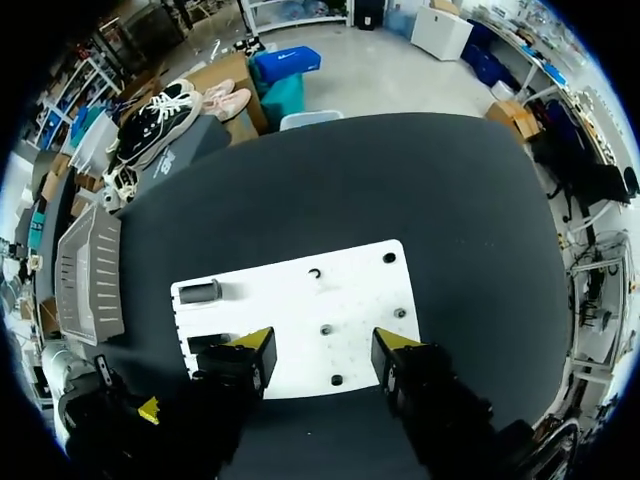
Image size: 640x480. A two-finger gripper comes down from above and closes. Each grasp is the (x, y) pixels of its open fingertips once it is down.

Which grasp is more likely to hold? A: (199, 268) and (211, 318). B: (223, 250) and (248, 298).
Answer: A

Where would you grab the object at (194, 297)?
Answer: [[204, 275], [209, 310]]

